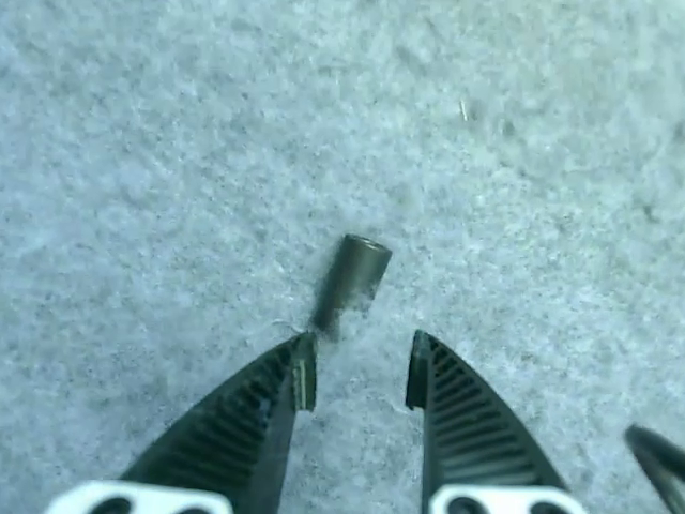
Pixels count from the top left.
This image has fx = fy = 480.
How far away from the viewer does point [138, 449] sit? Report lengths in meters.
Answer: 0.191
From this vantage point, how far off is the dark cylindrical sleeve at [355, 277]? Report lengths in meters.
Answer: 0.167
What's the distance to point [35, 178] from the camera position? Report lengths in meters.
Answer: 0.178
Is it point [422, 352] or point [521, 303] that's closer to the camera?
Answer: point [422, 352]
Point [654, 298] from point [422, 352], distance? Report lengths in meters.
Answer: 0.113
